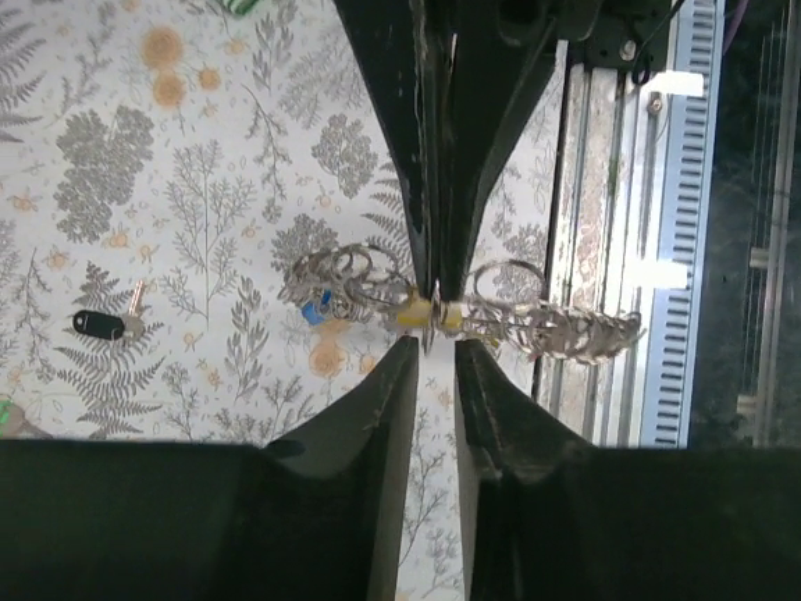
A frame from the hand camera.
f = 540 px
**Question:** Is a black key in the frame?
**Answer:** Yes.

